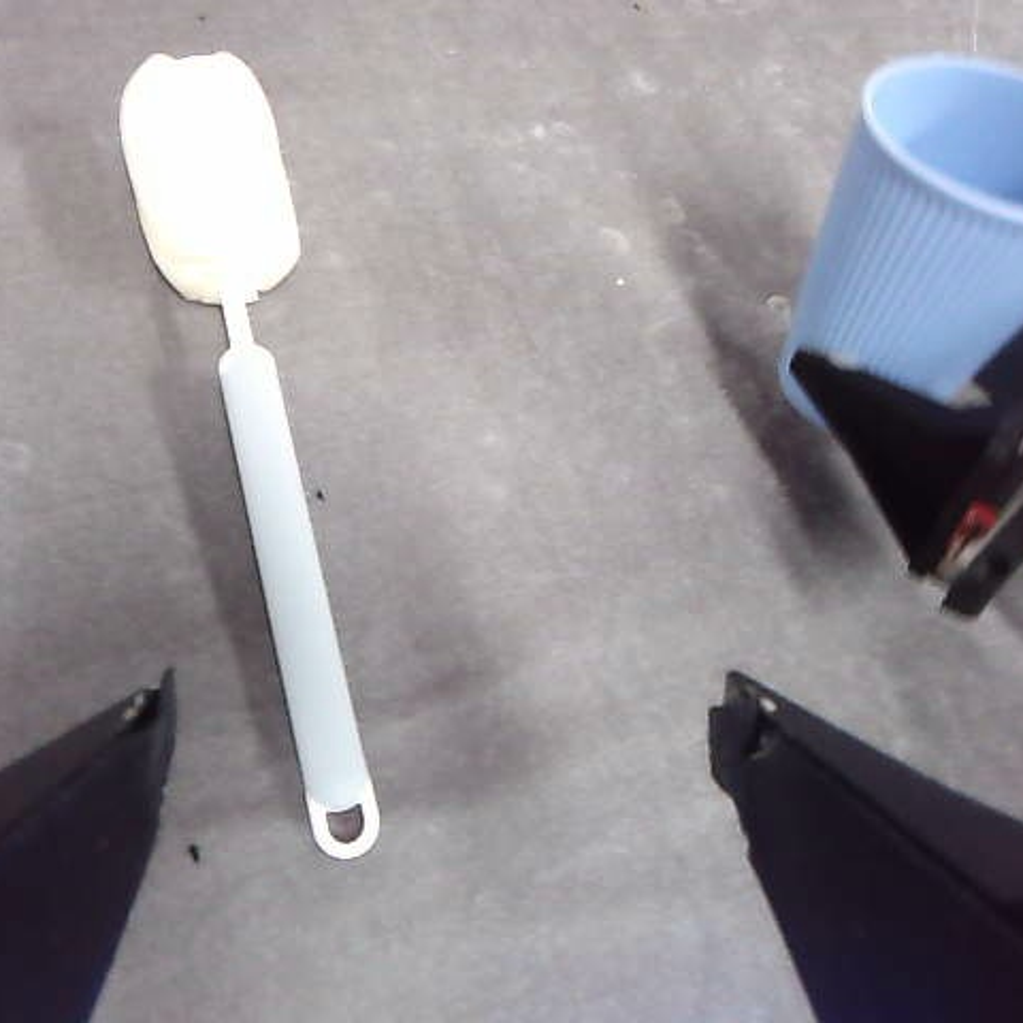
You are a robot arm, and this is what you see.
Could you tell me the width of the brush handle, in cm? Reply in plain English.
I'd say 1.7 centimeters.
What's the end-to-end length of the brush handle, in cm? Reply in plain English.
It's 17.3 centimeters long.
